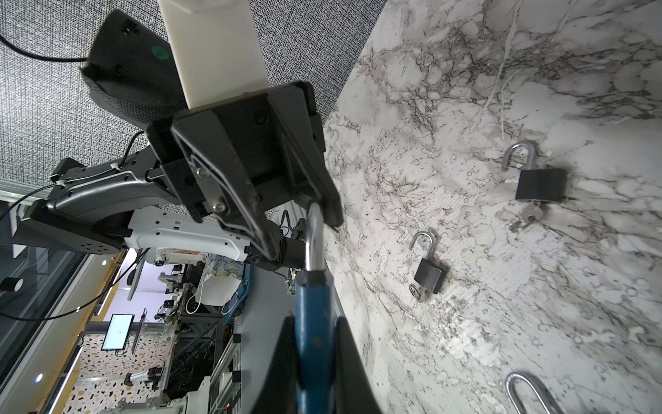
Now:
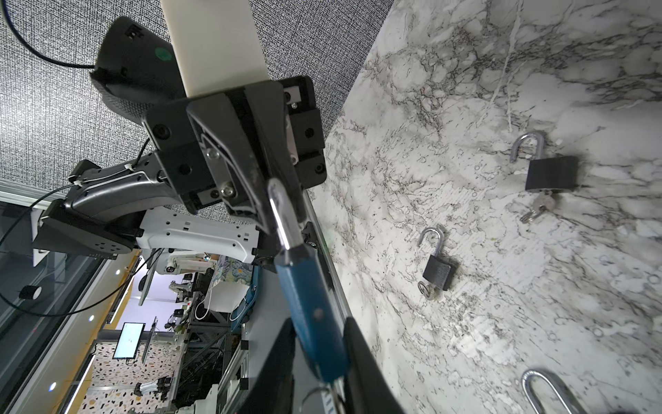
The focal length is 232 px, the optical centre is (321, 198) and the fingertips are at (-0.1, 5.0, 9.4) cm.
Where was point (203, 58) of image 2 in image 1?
[205, 70]
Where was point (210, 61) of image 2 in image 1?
[213, 73]
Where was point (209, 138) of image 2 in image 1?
[199, 160]
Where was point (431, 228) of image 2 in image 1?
[423, 232]
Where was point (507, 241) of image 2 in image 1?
[496, 248]
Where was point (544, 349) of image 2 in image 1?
[527, 353]
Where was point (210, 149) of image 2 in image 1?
[200, 168]
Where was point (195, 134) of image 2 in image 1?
[184, 154]
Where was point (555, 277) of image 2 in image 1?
[541, 285]
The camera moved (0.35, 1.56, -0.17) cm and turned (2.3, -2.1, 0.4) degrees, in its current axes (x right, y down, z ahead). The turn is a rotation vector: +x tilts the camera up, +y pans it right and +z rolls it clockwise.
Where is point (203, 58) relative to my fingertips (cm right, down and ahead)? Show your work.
Same point in image 1: (205, 70)
Lens distortion: small
Corrected for the turn = (205, 70) rotated by (-2.3, 2.1, -0.4) degrees = (217, 85)
Parallax in y = 85 - 58 = 27 px
Pixels from centre = 85 - 198 = -113 px
Depth = (focal length * move down - pixels from centre * move ahead) / parallax = (232 * 1.56 - (-113) * (-0.17)) / 27 = (361.92 - 19.21) / 27 = 342.71 / 27 = 12.7 cm
Right of the camera: about -6.5 cm
Down from the camera: about -7.2 cm
From the fingertips = (right, down, depth) - fingertips = (-6.5, -7.2, 12.7) - (-0.1, 5.0, 9.4) = (-6.4, -12.2, 3.3) cm
Between the fingers? no
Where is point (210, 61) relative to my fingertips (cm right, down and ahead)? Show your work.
Same point in image 1: (213, 73)
Lens distortion: small
Corrected for the turn = (213, 73) rotated by (-2.3, 2.1, -0.4) degrees = (224, 87)
Parallax in y = 87 - 61 = 26 px
Pixels from centre = 87 - 198 = -111 px
Depth = (focal length * move down - pixels from centre * move ahead) / parallax = (232 * 1.56 - (-111) * (-0.17)) / 26 = (361.92 - 18.87) / 26 = 343.05 / 26 = 13.2 cm
Right of the camera: about -6.3 cm
Down from the camera: about -7.3 cm
From the fingertips = (right, down, depth) - fingertips = (-6.3, -7.3, 13.2) - (-0.1, 5.0, 9.4) = (-6.2, -12.3, 3.8) cm
Between the fingers? no
